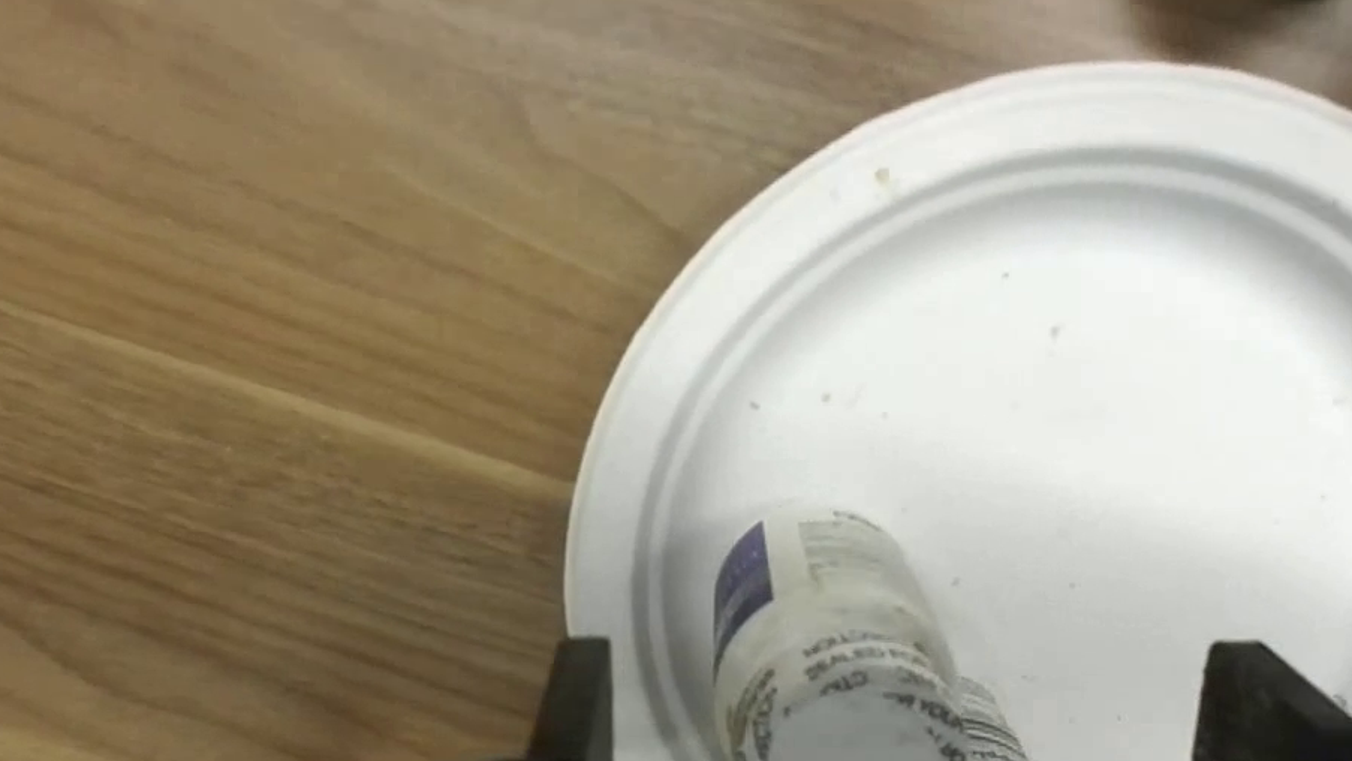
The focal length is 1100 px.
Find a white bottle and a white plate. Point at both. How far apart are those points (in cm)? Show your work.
White bottle: at (840, 727), depth ≈ 18.1 cm
White plate: at (1113, 327), depth ≈ 23.9 cm
Gap across the image ≈ 10.1 cm
Depth gap = 23.9 - 18.1 = 5.8 cm
Straight-line distance = sqrt(gap across the image^2 + depth gap^2) = sqrt(10.1^2 + 5.8^2) = 11.6 cm
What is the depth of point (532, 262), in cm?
23.7
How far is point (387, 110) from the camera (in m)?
0.227
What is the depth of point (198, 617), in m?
0.264
